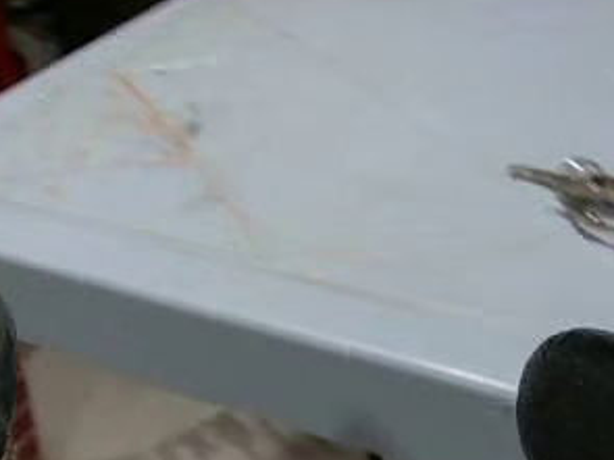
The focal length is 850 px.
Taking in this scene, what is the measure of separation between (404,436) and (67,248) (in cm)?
14.1

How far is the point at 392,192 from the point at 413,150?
0.039 metres

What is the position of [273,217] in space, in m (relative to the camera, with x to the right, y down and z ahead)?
(-0.014, -0.005, 0.331)

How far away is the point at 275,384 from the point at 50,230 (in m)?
0.111

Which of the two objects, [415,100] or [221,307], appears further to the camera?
[415,100]

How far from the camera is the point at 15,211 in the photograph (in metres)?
0.333

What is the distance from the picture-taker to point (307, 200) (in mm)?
342

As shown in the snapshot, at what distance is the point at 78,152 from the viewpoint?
37.8 cm

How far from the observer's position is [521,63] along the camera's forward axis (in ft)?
1.545

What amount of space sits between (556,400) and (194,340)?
19.8 cm

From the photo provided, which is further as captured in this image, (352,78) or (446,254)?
(352,78)

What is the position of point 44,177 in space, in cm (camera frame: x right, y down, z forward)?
(-11.3, -2.3, 35.7)

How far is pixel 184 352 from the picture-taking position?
0.290 meters

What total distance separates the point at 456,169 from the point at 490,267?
0.073m

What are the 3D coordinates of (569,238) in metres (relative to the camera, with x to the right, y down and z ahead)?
(0.094, 0.003, 0.318)

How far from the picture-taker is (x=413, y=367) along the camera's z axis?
25.8 cm

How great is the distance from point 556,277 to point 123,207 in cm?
16.5

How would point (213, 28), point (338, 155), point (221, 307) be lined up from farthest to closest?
point (213, 28) > point (338, 155) > point (221, 307)

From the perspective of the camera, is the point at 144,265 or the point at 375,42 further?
the point at 375,42

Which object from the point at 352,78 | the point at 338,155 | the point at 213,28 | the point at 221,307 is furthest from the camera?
the point at 213,28

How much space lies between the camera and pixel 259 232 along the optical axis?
1.054ft

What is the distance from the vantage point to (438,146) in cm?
38.2

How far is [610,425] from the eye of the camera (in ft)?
0.292
